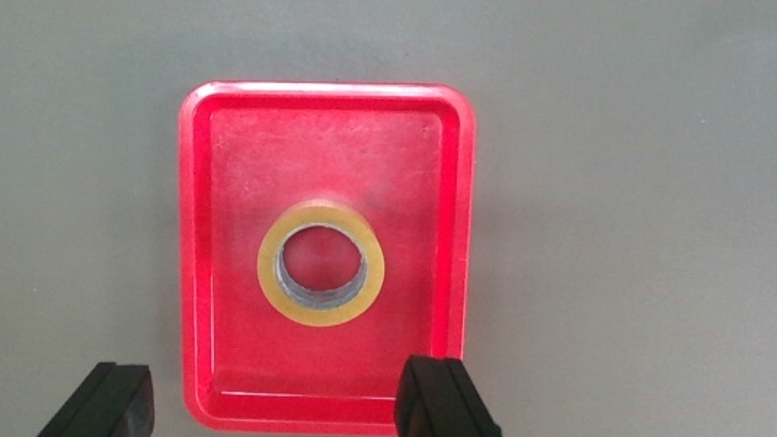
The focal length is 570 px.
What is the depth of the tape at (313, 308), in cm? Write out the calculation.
Physical size ≈ 11.3 cm
Edge pixels: (320, 200), (320, 325)
Apparent size = 325 - 200 = 125 px
Distance from the camera = focal length · physical size / apparent size = 570 · 11.3 / 125 = 51.5 cm
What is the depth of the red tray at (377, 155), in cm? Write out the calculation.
Physical size ≈ 33.0 cm
Edge pixels: (321, 432), (327, 84)
Apparent size = √((327 - 321)² + (432 - 84)²) = 348 px
Distance from the camera = focal length · physical size / apparent size = 570 · 33.0 / 348 = 54.1 cm
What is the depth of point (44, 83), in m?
0.537
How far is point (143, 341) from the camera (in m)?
0.567
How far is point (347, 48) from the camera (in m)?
0.522
